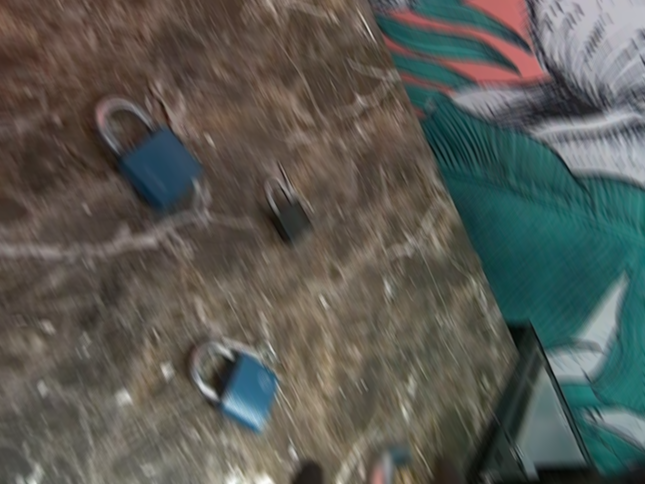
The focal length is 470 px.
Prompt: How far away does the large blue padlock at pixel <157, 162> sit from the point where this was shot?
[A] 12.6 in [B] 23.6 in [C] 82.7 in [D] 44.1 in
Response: [A]

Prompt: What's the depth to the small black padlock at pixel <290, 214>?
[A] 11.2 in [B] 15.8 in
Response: [B]

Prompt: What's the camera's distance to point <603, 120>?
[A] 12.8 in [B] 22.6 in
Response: [B]

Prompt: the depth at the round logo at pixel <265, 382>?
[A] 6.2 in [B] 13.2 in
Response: [B]

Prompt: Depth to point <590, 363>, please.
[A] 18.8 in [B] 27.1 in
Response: [B]

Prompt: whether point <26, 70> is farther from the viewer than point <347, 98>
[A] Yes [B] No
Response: [B]

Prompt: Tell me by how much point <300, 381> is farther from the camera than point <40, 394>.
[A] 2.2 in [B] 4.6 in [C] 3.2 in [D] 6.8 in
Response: [B]

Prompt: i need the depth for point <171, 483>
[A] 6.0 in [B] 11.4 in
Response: [B]

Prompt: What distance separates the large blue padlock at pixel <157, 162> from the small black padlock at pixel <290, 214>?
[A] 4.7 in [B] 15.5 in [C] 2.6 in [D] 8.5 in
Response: [A]

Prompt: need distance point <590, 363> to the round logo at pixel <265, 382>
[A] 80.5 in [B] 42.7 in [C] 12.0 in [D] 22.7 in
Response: [D]

